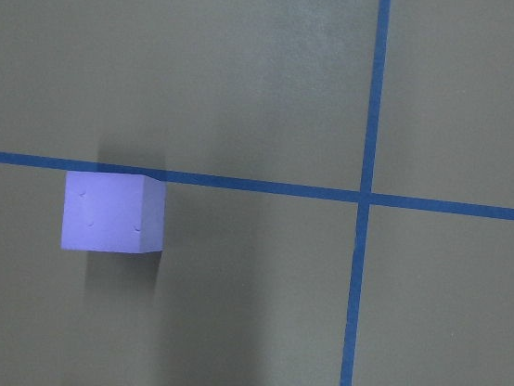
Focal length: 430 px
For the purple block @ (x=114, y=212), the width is 7.9 centimetres.
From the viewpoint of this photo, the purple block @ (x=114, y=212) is 32.7 centimetres away.
